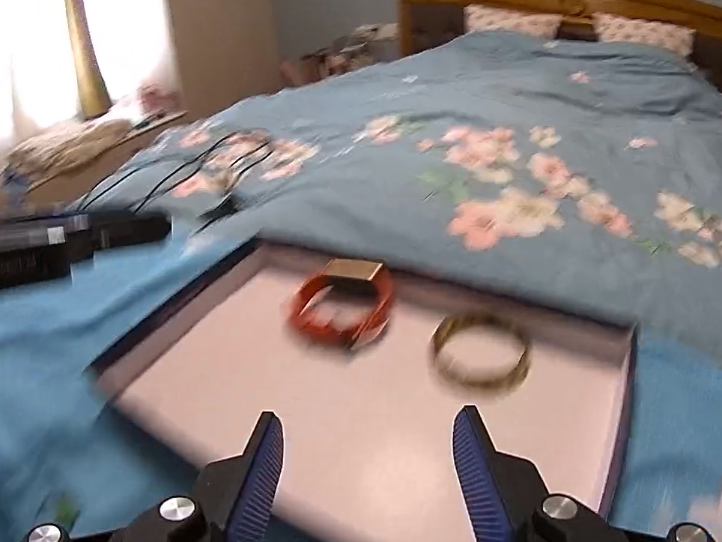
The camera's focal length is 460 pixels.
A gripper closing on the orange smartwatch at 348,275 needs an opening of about 7 cm.
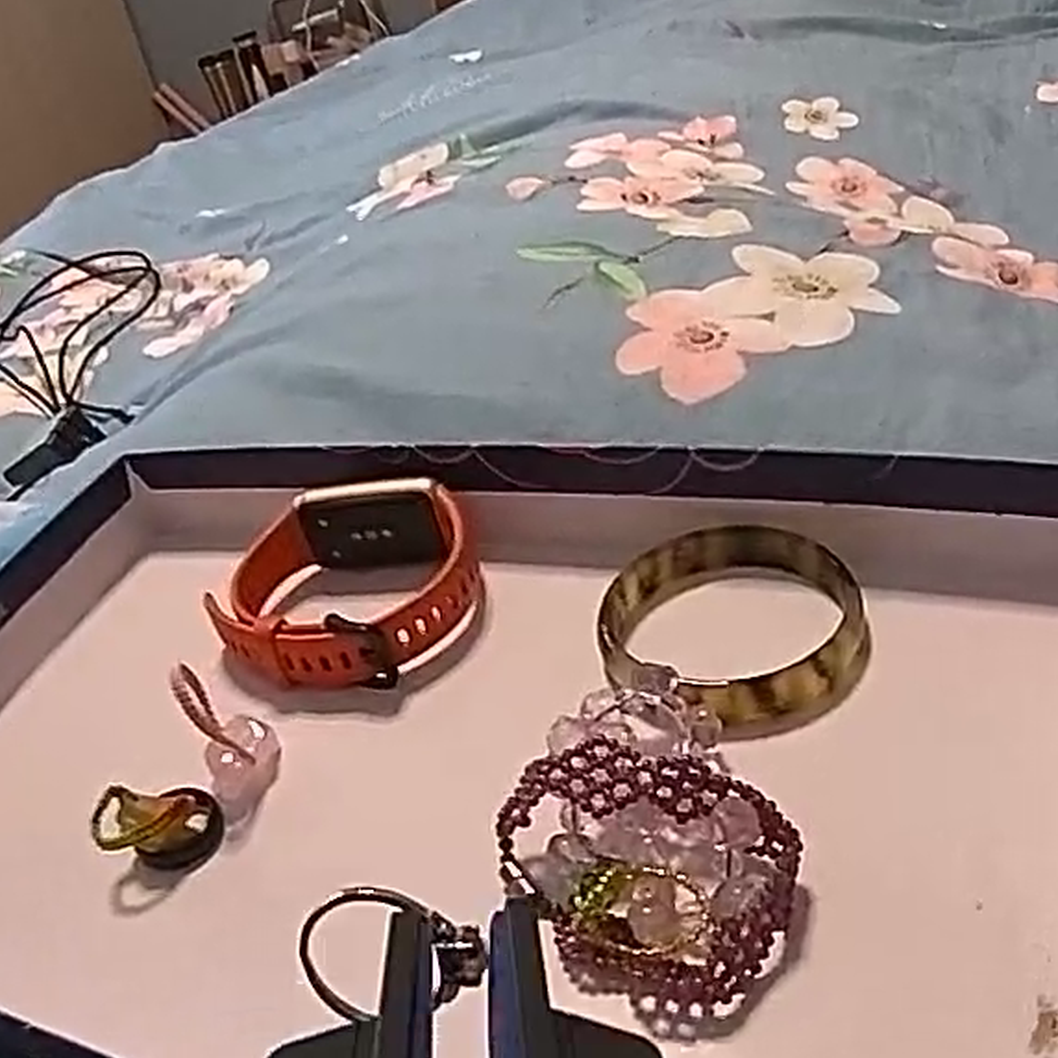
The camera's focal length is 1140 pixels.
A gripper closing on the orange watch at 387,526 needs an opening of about 7 cm.
